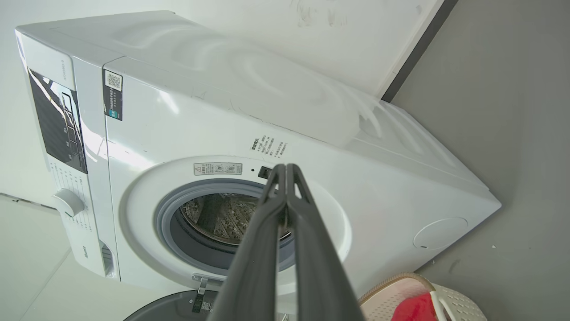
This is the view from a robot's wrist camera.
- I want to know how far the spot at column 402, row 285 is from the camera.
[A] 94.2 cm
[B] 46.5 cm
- [B] 46.5 cm
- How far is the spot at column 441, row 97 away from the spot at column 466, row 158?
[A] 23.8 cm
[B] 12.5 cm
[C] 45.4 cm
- [A] 23.8 cm
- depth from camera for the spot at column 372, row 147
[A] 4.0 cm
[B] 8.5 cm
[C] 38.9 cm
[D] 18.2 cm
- [C] 38.9 cm
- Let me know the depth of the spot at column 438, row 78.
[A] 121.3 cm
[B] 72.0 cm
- [B] 72.0 cm
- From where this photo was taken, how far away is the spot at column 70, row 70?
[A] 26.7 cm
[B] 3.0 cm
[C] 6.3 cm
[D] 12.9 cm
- [A] 26.7 cm
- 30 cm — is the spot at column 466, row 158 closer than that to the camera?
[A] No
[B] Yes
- [A] No
